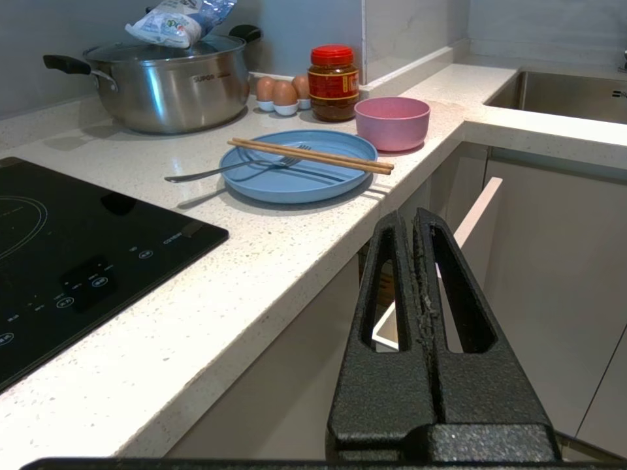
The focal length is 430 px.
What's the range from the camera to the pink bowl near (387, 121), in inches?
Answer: 23.3 in
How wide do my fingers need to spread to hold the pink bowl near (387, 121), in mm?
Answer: 104 mm
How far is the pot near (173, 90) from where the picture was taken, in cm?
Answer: 63.2 cm
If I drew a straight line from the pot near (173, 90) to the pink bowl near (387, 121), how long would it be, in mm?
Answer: 325 mm
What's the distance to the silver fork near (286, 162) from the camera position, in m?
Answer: 0.580 m
